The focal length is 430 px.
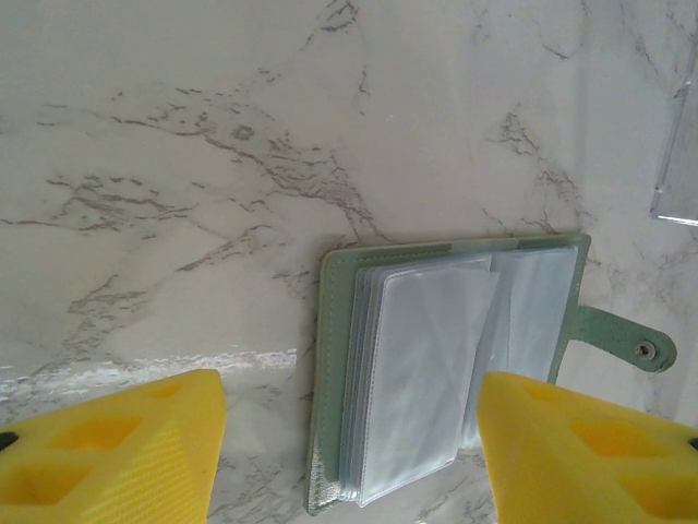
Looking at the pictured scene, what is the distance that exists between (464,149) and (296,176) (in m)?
0.07

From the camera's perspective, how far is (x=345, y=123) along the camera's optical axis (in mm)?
133

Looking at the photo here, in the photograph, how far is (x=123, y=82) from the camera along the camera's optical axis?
0.10 meters

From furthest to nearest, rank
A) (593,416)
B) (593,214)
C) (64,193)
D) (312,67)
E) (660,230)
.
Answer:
(660,230) > (593,214) > (312,67) > (64,193) > (593,416)

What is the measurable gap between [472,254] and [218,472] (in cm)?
12.2

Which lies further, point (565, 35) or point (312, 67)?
point (565, 35)

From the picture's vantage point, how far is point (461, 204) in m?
0.17

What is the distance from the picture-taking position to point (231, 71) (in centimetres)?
11.1

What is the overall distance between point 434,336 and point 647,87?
181 mm

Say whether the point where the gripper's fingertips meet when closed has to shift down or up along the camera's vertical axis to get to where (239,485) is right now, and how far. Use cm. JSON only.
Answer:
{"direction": "down", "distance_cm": 4.9}

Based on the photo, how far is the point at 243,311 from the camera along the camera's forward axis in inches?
5.17

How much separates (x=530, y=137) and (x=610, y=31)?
66mm

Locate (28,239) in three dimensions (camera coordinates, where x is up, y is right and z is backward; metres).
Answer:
(0.005, -0.073, -0.097)

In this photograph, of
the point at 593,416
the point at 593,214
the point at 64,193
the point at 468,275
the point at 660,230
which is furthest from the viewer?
the point at 660,230

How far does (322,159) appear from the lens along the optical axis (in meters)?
0.13

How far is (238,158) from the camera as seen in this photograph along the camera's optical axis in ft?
0.39

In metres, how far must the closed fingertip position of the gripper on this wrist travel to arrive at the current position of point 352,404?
0.06

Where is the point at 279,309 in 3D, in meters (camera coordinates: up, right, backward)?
(-0.016, -0.022, -0.138)

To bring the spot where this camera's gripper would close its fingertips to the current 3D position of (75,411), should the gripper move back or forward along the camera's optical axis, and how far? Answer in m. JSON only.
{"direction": "back", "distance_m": 0.024}

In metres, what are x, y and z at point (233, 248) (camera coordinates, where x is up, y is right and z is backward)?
(0.003, -0.033, -0.124)

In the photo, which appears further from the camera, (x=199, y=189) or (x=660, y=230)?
(x=660, y=230)

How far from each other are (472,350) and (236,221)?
4.38 inches

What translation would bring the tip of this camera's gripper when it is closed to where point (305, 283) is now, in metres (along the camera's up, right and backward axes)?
(0.022, -0.015, -0.046)

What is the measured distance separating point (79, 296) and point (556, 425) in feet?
0.36

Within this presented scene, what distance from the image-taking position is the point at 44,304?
0.10 meters

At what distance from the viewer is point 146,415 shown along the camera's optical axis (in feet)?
0.23
